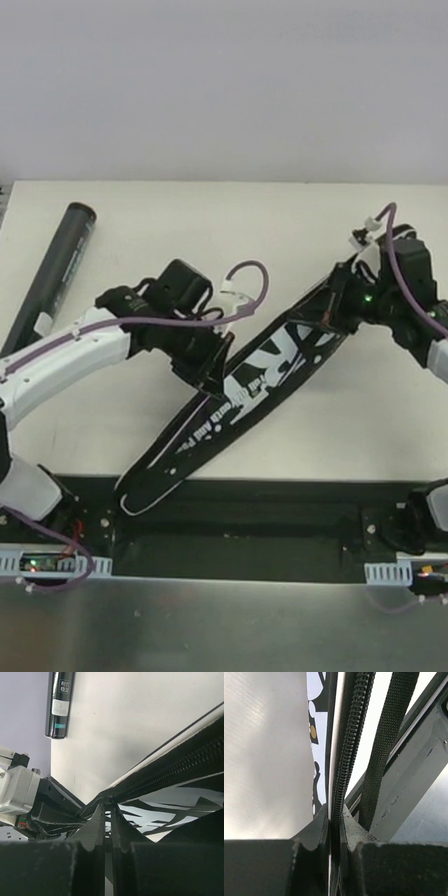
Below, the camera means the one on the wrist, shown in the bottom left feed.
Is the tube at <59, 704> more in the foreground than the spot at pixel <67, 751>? yes
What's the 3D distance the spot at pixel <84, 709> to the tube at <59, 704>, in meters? ~0.083m
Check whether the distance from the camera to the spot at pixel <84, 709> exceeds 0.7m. no
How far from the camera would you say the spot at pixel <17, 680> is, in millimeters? The spot at pixel <17, 680> sits about 648mm away.
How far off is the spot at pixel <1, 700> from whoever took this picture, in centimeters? About 63.8cm from the camera.
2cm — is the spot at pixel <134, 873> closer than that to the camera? no
